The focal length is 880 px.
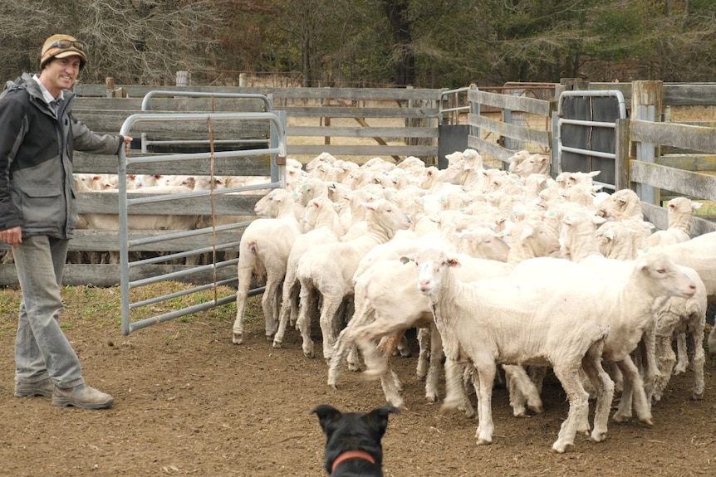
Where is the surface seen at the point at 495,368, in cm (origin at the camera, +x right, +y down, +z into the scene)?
(85, 81, 544)

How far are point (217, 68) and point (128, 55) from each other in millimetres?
9255

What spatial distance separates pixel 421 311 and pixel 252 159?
3721 mm

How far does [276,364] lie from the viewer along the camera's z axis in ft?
23.5

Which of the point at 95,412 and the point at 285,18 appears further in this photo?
the point at 285,18

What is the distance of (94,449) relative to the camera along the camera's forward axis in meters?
5.25

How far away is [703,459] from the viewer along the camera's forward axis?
4953 mm

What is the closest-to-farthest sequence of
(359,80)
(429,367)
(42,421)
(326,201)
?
1. (42,421)
2. (429,367)
3. (326,201)
4. (359,80)

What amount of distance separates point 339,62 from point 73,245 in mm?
23847

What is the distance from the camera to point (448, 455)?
5180 millimetres

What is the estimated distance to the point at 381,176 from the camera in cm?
1008

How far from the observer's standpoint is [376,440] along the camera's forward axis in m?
3.51

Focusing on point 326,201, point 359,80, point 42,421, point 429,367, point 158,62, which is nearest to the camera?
point 42,421

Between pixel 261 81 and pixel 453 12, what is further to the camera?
pixel 261 81

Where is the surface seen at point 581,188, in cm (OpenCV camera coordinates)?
(223, -50, 875)

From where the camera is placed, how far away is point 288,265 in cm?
764

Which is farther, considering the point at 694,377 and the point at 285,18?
the point at 285,18

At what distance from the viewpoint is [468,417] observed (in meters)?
5.88

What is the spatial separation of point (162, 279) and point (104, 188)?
390 centimetres

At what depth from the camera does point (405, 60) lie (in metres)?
30.2

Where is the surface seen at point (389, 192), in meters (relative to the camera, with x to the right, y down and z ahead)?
(0.31, -0.45, 8.64)

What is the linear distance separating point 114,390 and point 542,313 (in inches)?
125

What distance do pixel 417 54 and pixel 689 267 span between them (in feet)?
74.6
